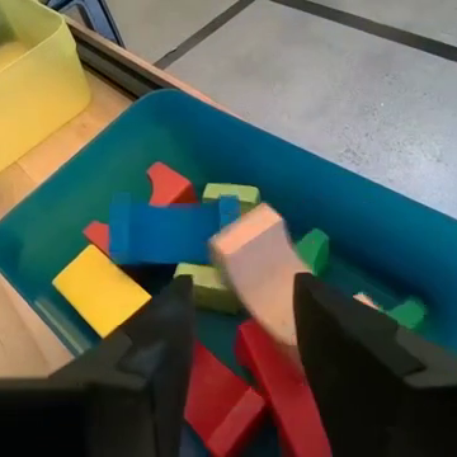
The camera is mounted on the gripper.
> If the picture were flipped upside down, would the red block near (x=224, y=411) be below the blue block near (x=159, y=234)?
A: no
B: yes
A
> For a grab at the centre of this view, which way should the robot correct to get the blue block near (x=159, y=234), left or right?
A: right
B: left
B
